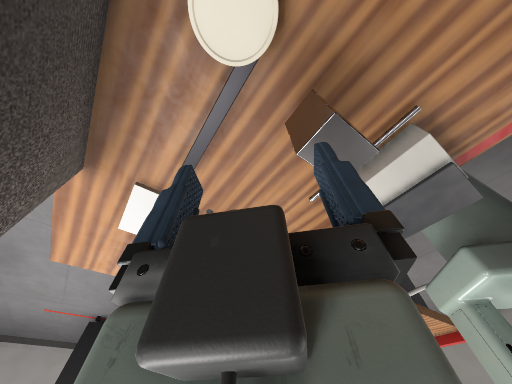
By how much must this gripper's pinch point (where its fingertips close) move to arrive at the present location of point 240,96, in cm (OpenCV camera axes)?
(-2.4, -14.1, 16.6)

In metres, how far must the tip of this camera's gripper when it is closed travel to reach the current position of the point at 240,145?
0.236

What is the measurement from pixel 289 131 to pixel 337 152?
77 millimetres

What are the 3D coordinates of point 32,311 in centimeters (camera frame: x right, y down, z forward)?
(-321.5, 171.9, 278.2)

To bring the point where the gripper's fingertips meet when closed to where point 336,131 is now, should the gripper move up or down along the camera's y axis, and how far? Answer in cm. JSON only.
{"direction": "up", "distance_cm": 4.7}

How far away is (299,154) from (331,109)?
56mm

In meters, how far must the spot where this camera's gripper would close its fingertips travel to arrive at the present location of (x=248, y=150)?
0.239

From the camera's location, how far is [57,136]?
0.282m

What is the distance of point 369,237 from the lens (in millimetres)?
67

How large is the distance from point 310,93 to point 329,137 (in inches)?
3.70

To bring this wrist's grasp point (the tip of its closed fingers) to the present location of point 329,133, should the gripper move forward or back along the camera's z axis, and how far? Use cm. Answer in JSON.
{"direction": "forward", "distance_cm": 5.3}

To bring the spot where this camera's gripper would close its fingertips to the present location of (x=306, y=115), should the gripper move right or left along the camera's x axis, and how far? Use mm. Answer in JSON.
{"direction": "right", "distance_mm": 66}

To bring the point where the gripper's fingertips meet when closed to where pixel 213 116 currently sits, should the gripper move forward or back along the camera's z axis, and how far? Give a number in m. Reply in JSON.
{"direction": "forward", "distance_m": 0.174}

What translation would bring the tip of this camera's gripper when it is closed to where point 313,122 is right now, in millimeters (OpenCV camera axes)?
(68, -62, 67)

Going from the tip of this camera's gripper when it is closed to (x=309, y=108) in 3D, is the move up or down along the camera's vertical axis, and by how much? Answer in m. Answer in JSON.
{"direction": "up", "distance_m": 0.089}

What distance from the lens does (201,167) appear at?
1.348ft

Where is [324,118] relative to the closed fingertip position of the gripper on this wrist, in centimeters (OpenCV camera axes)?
(7.5, -6.0, 5.0)

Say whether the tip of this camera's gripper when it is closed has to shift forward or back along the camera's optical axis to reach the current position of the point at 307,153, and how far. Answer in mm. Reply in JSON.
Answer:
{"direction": "forward", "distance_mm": 68}

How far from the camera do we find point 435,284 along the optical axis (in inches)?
25.58

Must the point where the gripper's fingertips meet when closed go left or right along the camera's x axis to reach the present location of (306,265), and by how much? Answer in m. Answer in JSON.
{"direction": "right", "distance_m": 0.018}
